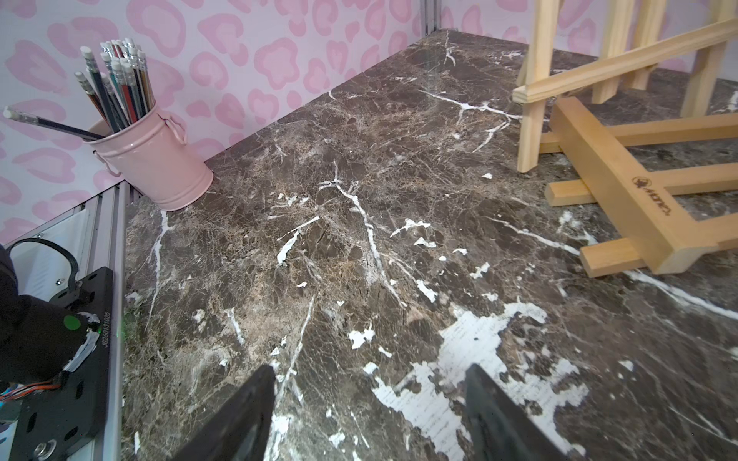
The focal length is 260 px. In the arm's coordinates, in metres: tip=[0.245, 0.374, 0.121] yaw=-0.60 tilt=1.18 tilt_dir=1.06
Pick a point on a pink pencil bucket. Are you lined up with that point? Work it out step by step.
Pink pencil bucket: at (147, 151)
Where the gripper would land if lowered vertically: (403, 419)
Gap right in the picture ≈ -0.290 m
Gap up in the picture ≈ 0.258 m
Picture right, in the arm's axes = (cos(yaw), sin(yaw)) = (cos(-0.60), sin(-0.60)) = (0.825, -0.565)
Picture up, in the arm's axes = (-sin(yaw), cos(yaw)) = (0.565, 0.825)
Move = gap right × picture right + gap up × picture up = -0.290 × (0.825, -0.565) + 0.258 × (0.565, 0.825) = (-0.093, 0.377) m
Goal = tip + move = (0.245, 0.374) + (-0.093, 0.377) = (0.152, 0.751) m
Length of the move = √((-0.093)² + 0.377²) = 0.388 m
Lined up (within 0.02 m)? 0.388 ≥ 0.02, so no
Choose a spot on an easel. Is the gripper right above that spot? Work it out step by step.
Easel: at (665, 241)
Where the gripper would land if lowered vertically: (403, 419)
Gap right in the picture ≈ 0.177 m
Gap up in the picture ≈ 0.079 m
Picture right, in the arm's axes = (cos(yaw), sin(yaw)) = (cos(-0.60), sin(-0.60)) = (0.825, -0.565)
Picture up, in the arm's axes = (-sin(yaw), cos(yaw)) = (0.565, 0.825)
Move = gap right × picture right + gap up × picture up = 0.177 × (0.825, -0.565) + 0.079 × (0.565, 0.825) = (0.191, -0.035) m
Goal = tip + move = (0.245, 0.374) + (0.191, -0.035) = (0.436, 0.339) m
Length of the move = √(0.191² + (-0.035)²) = 0.194 m
Lined up (within 0.02 m)? 0.194 ≥ 0.02, so no
